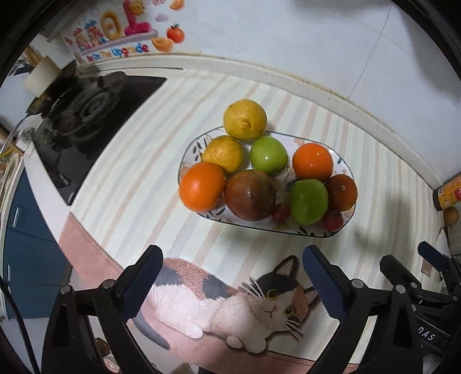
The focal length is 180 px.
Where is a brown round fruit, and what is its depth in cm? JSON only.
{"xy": [250, 192], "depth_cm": 19.7}
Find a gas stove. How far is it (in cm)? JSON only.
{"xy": [95, 100], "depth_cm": 35.2}
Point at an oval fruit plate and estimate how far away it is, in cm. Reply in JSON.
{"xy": [284, 181], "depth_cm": 26.7}
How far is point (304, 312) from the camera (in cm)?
20.6
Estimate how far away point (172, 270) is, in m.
0.233
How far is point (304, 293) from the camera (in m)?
0.216
